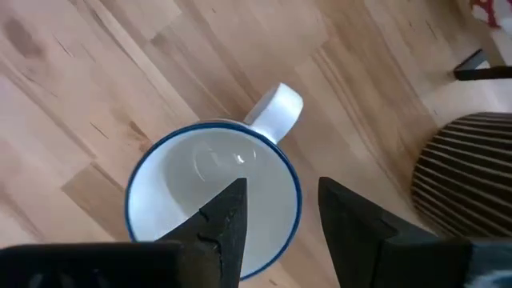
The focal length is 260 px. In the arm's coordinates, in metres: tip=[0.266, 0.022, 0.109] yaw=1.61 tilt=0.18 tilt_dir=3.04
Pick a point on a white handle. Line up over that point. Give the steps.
White handle: at (270, 119)
Going straight down, the gripper lands at: (269, 141)
Gap right in the picture ≈ -0.005 m
Gap up in the picture ≈ 0.027 m
Picture right, in the arm's axes = (cos(yaw), sin(yaw)) = (cos(1.61), sin(1.61)) = (-0.039, 0.999)
Picture up, in the arm's axes = (-sin(yaw), cos(yaw)) = (-0.999, -0.039)
Move = gap right × picture right + gap up × picture up = -0.005 × (-0.039, 0.999) + 0.027 × (-0.999, -0.039) = (-0.027, -0.006) m
Target = tip + move = (0.266, 0.022) + (-0.027, -0.006) = (0.239, 0.016) m
Distance to move = √((-0.027)² + (-0.006)²) = 0.028 m
Lined up already (within 0.02 m)? 0.028 ≥ 0.02, so no
